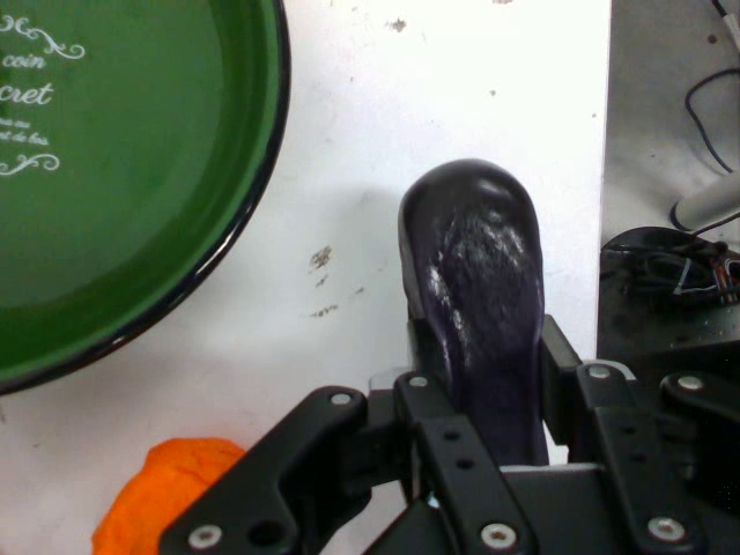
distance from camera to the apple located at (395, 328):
can't see any apple
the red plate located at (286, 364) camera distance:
red plate not found
distance camera to pixel (101, 467):
23.5 centimeters
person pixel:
person not found
camera-to-pixel (565, 27) distance:
28.7 centimeters
